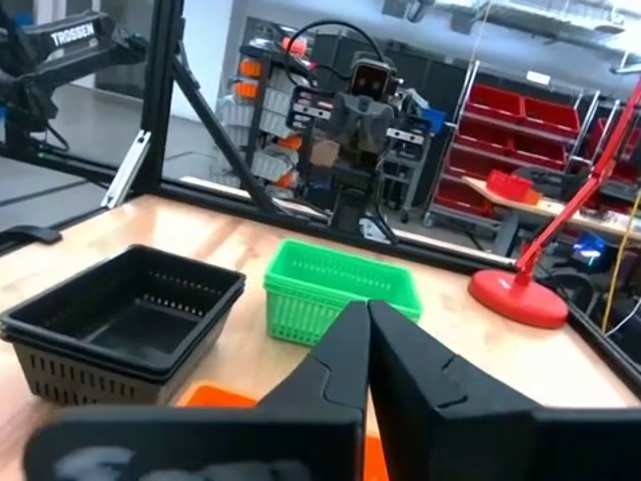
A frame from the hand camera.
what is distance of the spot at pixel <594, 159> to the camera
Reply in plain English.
Estimated at 12.2 ft.
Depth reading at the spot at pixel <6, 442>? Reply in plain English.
Looks like 0.8 ft.
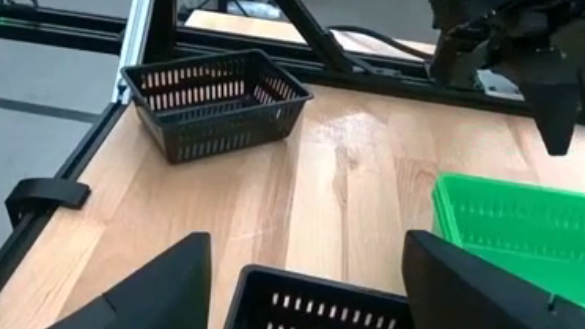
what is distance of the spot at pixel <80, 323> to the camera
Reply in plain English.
Estimated at 0.2 ft.
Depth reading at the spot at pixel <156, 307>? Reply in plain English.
Looks like 0.2 ft.
